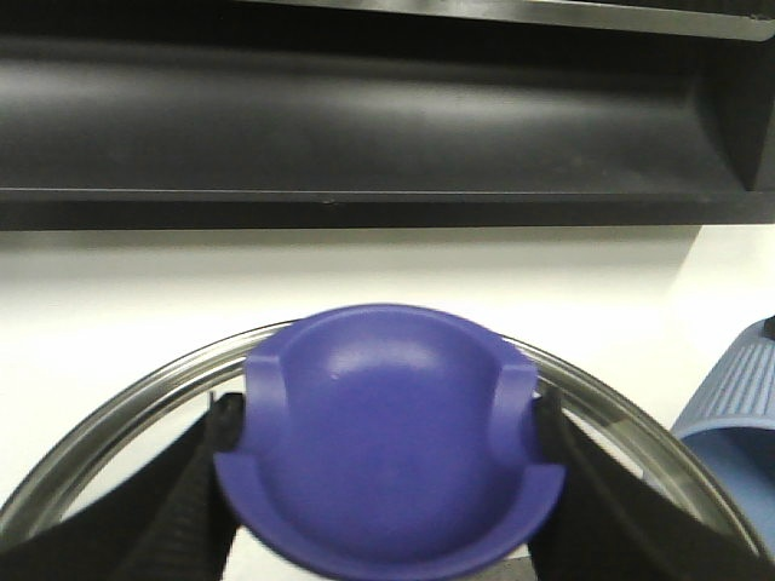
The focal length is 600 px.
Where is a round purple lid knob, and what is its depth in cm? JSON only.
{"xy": [385, 462], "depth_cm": 10.7}
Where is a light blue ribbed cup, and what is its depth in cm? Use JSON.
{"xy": [724, 424], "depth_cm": 19.7}
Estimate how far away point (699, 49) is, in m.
0.42
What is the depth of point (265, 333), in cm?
21.6
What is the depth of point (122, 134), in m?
0.33
